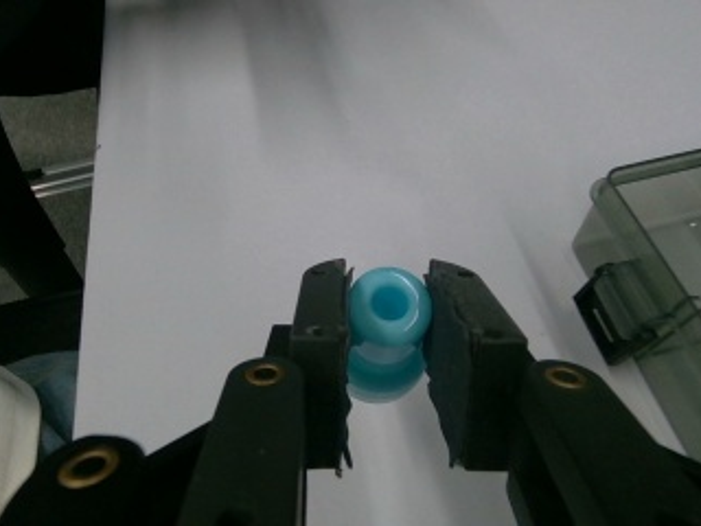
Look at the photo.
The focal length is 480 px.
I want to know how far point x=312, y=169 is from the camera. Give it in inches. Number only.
8.7

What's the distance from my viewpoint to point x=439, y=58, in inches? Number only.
10.0

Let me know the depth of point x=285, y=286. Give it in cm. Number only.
19.0

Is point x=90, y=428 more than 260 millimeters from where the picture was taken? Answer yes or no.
no

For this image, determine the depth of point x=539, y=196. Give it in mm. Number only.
204

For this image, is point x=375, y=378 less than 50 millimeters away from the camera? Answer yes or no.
no

